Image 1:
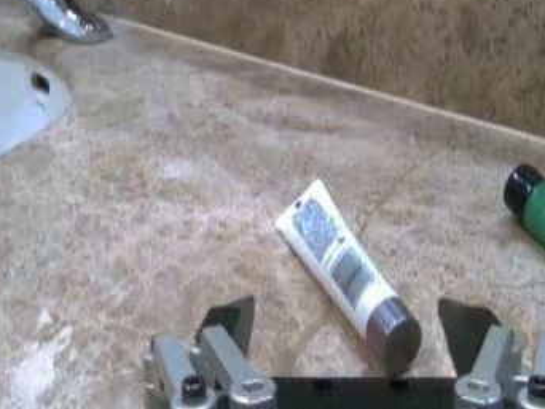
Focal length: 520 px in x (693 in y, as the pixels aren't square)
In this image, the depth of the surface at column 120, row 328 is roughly 0.258m.
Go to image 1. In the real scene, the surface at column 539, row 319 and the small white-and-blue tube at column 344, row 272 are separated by 0.096m, point to point.
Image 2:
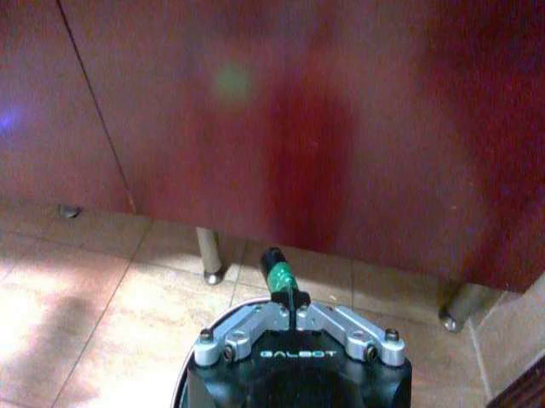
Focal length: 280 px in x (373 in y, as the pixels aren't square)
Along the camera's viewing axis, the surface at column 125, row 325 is 0.662m out.
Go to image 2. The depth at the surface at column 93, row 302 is 0.691m.
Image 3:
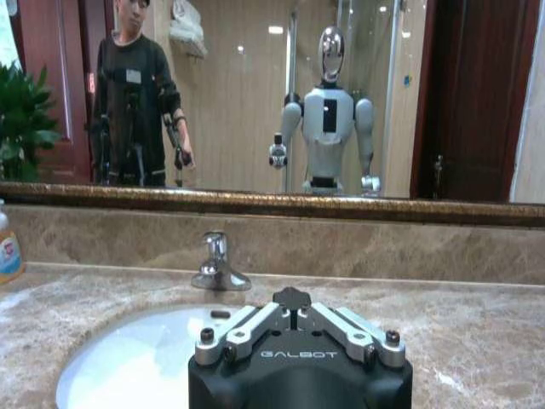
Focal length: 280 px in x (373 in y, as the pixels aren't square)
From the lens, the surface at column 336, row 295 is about 0.606m away.
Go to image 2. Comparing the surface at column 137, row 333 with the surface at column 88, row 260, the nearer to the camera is the surface at column 137, row 333.
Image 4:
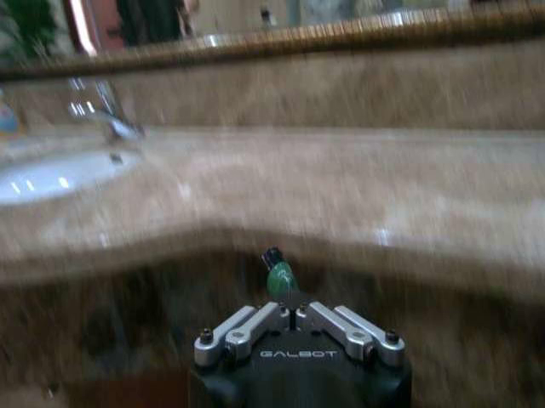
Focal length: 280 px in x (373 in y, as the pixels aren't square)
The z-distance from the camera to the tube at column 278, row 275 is 0.228m.
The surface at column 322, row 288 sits 0.272m from the camera.
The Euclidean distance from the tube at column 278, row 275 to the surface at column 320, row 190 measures 0.144m.
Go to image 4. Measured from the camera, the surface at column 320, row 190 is 0.348m away.
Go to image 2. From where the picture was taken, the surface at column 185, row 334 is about 0.656m away.
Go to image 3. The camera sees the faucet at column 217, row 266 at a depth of 0.617m.
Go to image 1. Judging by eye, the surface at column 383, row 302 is 0.225m from the camera.
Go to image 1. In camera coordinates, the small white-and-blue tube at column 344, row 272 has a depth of 0.248m.
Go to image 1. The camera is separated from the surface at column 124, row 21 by 0.688m.
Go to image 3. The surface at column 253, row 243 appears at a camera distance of 0.670m.
